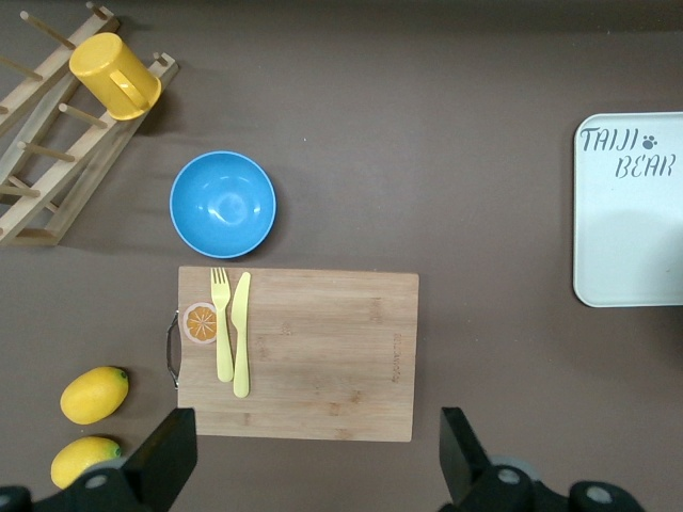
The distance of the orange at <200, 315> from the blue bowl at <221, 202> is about 15.8cm.
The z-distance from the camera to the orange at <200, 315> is 56.9cm.
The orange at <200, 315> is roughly 4.7cm across.
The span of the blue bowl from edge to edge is 13.4cm.
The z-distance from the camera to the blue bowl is 56.3cm.
